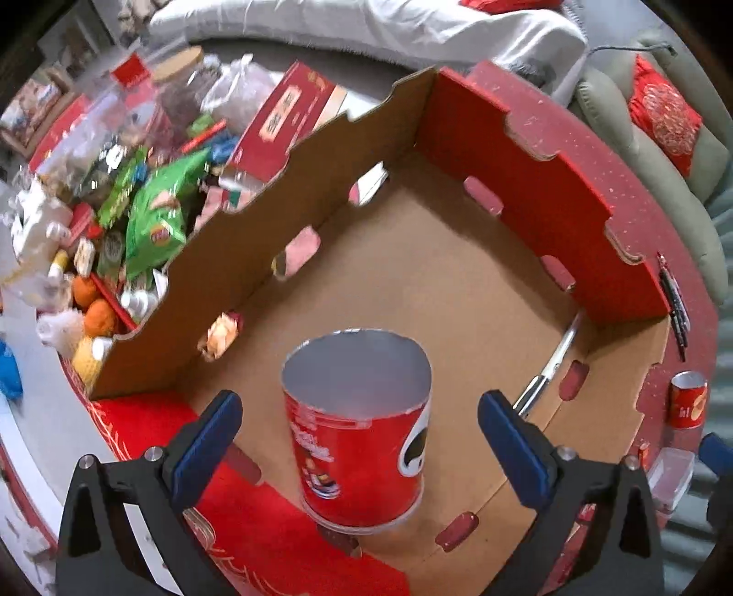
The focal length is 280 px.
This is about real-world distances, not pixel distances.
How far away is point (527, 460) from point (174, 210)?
389 millimetres

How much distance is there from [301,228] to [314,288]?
0.041 meters

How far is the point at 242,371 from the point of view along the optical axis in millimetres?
175

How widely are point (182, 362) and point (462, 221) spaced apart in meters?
0.224

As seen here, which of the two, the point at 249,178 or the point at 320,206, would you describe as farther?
the point at 249,178

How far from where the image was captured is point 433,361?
0.594 feet

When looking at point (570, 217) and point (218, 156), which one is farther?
point (218, 156)

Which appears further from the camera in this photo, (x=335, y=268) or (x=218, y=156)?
(x=218, y=156)

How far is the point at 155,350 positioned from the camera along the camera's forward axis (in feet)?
0.394

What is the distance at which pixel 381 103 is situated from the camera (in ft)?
0.414

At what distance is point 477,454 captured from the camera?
0.564ft

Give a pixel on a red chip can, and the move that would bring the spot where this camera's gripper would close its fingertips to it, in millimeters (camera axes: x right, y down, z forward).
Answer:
(357, 436), offset (-1, 7, -40)

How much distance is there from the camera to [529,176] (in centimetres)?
14.8

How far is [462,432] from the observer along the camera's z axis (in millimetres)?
174

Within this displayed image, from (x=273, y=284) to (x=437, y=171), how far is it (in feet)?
0.519

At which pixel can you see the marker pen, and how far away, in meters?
(549, 367), 0.178 meters

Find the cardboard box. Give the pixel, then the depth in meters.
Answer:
(549, 206), 0.153 meters

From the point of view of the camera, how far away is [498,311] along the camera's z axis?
7.42 inches

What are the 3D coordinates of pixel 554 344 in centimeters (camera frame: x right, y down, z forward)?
(15.7, 2.5, 18.7)

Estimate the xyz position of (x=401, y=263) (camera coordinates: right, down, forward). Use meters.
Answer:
(0.028, -0.034, 0.191)
